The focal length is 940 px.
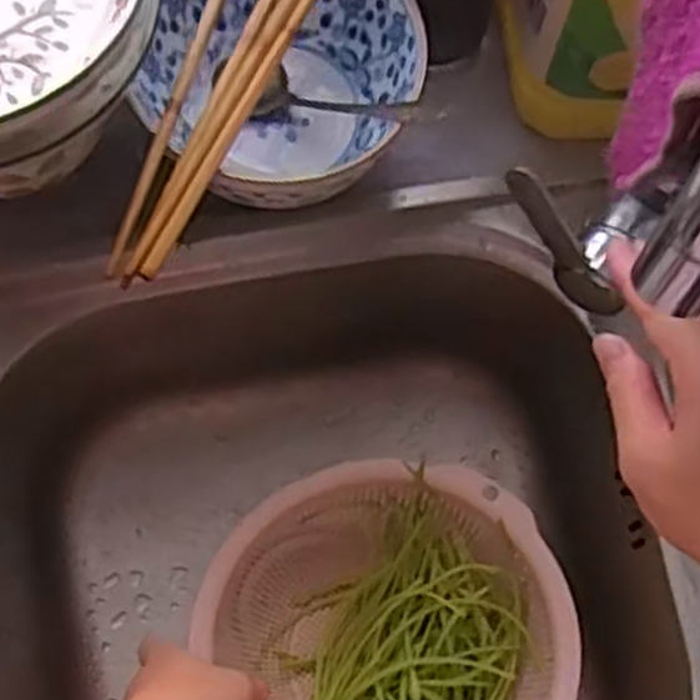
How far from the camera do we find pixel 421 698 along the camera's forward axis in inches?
22.07

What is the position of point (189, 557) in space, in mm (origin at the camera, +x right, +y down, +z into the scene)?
(-111, 144, 634)

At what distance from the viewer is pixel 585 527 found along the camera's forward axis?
0.619 meters

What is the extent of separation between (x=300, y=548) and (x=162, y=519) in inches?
3.81

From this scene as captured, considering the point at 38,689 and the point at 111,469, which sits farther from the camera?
the point at 111,469

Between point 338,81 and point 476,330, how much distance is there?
197 millimetres

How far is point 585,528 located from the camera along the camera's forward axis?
0.619 metres

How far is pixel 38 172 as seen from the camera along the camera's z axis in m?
0.485

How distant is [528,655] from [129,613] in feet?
0.864

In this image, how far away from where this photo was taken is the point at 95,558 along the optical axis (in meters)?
0.617

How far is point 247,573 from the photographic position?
62.9cm

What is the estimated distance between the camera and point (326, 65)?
566 mm

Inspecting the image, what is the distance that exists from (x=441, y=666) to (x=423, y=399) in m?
0.195

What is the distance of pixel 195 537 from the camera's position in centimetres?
64.1

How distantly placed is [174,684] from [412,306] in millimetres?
353

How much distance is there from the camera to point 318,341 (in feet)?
2.257

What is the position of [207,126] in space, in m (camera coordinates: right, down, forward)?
(-0.067, -0.101, 0.469)

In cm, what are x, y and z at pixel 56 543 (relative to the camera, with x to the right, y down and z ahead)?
(-19.2, 12.8, 60.2)

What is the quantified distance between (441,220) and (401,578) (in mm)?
219
